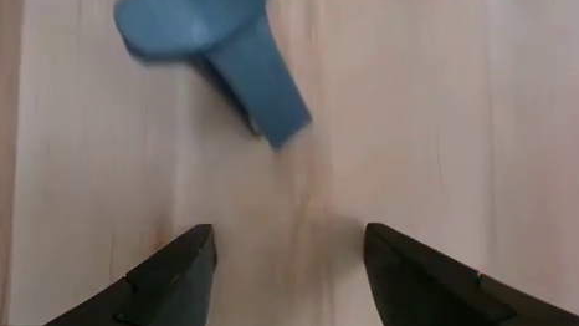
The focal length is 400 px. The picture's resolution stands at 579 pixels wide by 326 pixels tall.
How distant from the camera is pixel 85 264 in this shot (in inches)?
3.83

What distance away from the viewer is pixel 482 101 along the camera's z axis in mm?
111

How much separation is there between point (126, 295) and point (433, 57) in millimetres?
94

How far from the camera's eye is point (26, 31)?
101 mm

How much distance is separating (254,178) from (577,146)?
3.39 inches

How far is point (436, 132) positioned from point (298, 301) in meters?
0.057

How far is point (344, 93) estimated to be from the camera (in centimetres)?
10.7

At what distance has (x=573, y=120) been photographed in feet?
0.371

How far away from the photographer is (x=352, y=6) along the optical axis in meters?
0.110

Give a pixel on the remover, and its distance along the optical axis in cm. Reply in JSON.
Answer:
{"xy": [223, 20], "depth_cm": 9.9}

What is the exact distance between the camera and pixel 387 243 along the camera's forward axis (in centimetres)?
9.3

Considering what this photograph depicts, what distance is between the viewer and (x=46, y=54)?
101 mm

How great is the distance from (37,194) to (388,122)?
0.092 meters

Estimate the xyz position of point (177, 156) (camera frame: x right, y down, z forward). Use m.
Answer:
(-0.029, -0.002, 0.102)

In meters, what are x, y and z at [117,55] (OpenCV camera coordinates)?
(-0.045, -0.028, 0.102)
